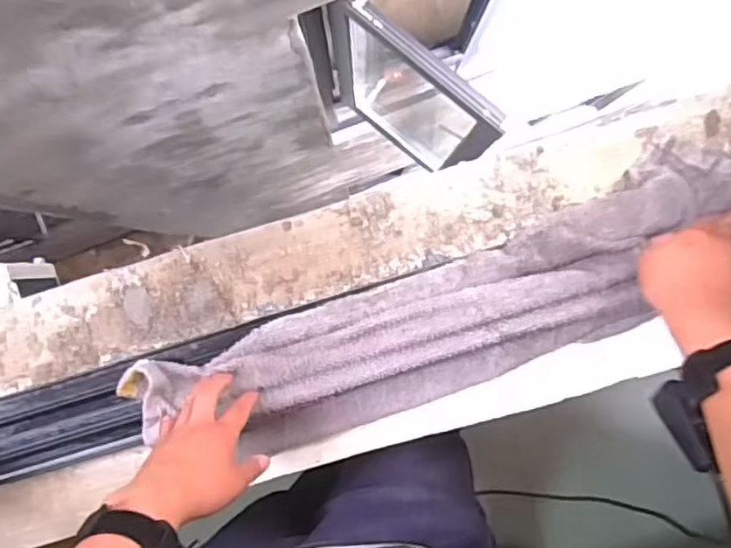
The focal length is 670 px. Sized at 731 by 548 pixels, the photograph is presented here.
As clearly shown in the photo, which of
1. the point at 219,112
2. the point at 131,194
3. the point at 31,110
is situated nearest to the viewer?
the point at 31,110

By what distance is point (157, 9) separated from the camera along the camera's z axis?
122.4cm

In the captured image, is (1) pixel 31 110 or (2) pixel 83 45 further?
(1) pixel 31 110

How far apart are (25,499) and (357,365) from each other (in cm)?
37.3

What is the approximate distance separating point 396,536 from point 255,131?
1.92 metres

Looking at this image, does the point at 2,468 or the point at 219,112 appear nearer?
the point at 2,468

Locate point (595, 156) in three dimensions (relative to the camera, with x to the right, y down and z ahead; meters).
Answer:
(0.223, -0.114, 0.657)

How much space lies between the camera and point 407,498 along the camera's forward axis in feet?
1.91

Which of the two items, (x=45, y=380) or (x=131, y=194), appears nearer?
(x=45, y=380)

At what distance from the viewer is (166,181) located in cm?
258.5

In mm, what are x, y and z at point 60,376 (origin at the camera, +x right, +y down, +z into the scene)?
(-302, 102, 651)

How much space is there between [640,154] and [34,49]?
42.51 inches

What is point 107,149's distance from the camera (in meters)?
1.91

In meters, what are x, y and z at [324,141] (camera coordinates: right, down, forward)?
(-0.179, -0.580, 2.935)

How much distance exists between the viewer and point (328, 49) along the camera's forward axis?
2148 mm

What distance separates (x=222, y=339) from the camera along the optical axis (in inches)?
24.88

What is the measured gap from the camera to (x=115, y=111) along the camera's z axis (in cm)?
166.6

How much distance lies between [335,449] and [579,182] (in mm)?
355

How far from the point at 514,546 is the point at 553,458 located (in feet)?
0.68

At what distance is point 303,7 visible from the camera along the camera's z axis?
58.79 inches

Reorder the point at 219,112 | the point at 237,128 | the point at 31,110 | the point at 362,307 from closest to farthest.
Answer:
1. the point at 362,307
2. the point at 31,110
3. the point at 219,112
4. the point at 237,128

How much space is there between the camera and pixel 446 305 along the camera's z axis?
23.83 inches

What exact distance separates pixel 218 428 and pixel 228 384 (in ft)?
0.22
